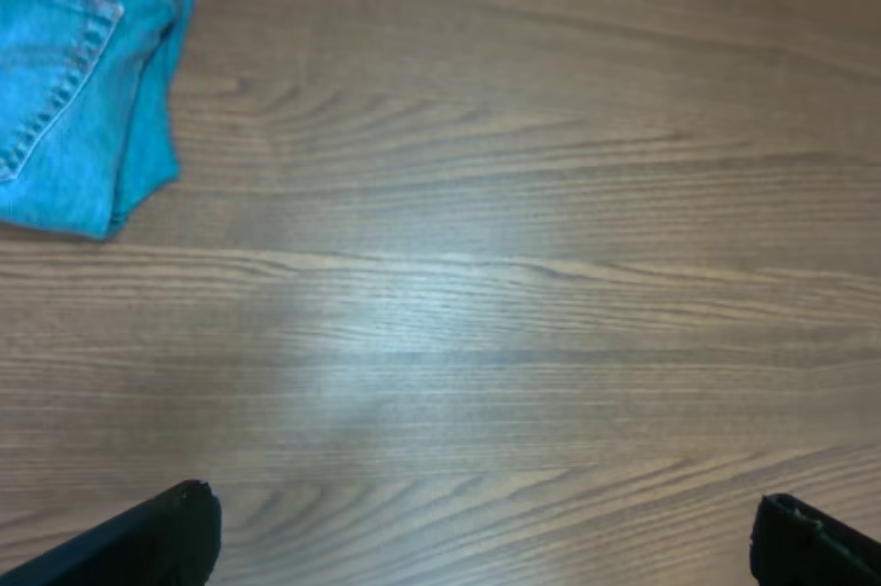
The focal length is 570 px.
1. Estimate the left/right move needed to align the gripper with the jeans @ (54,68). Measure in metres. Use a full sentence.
For the fingers to line up with the jeans @ (54,68), the hand should shift 0.246 metres left.
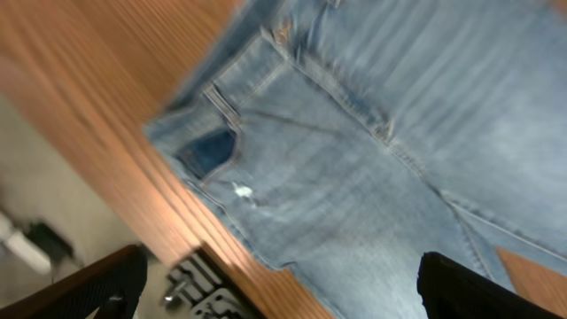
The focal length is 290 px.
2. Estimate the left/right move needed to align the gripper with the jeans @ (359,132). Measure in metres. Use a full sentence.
For the fingers to line up with the jeans @ (359,132), the hand should shift 0.090 metres right.
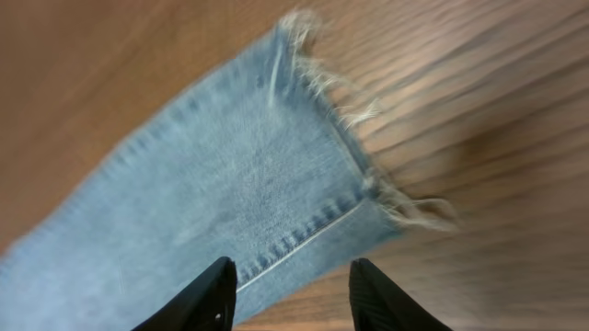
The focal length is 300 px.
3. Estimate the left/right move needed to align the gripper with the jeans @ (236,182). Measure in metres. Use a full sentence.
For the fingers to line up with the jeans @ (236,182), the hand should shift 0.036 metres left.
